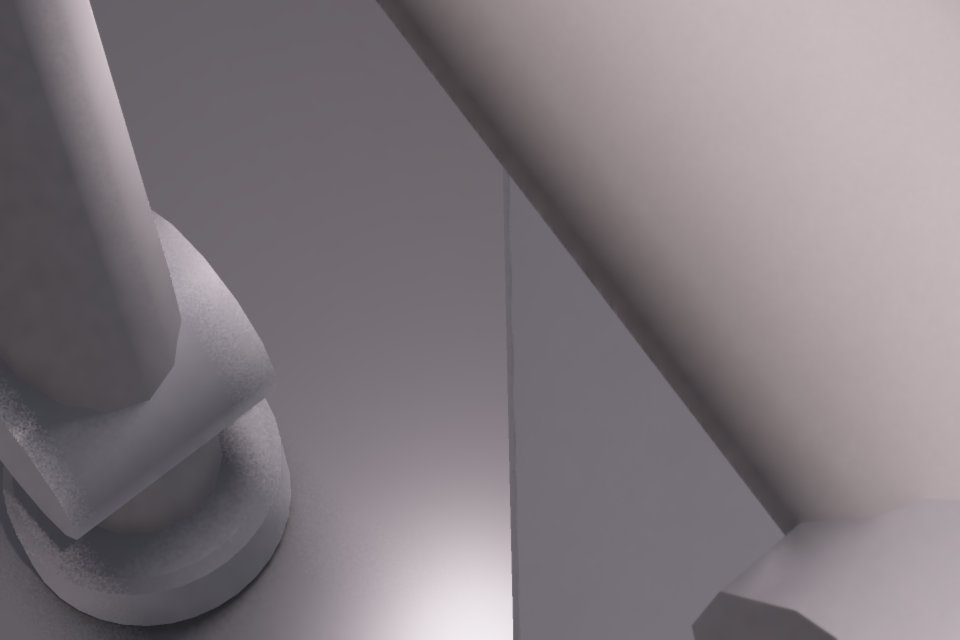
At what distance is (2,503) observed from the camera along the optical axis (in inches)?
32.54

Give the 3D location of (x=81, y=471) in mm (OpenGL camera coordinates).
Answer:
(-120, -46, -703)

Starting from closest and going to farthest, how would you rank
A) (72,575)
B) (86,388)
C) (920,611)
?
(920,611) → (86,388) → (72,575)

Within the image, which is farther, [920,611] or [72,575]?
[72,575]

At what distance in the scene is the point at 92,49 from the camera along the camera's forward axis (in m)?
0.581

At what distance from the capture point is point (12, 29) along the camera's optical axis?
541 millimetres

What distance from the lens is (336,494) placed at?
2.700 ft

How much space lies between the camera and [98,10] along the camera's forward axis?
932 millimetres

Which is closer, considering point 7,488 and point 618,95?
point 618,95

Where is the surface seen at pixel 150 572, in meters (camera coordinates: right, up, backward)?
(-0.109, -0.083, -0.773)

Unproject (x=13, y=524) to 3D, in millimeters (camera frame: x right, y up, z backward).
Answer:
(-157, -69, -788)

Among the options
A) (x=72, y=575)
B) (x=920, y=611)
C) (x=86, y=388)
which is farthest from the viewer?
(x=72, y=575)

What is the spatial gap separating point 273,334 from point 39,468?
173 millimetres

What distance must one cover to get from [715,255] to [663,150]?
0.039 ft

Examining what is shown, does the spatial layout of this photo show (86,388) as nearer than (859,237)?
No

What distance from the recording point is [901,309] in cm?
23.2

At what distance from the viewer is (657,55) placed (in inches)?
9.20

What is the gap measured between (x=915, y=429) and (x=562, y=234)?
0.047 metres

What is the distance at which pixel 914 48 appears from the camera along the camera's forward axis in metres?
0.234

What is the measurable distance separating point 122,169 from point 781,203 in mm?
411

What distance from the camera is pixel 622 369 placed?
154.1 centimetres

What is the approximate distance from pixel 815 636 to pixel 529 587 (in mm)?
1245

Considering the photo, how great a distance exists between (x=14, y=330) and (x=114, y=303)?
1.23 inches
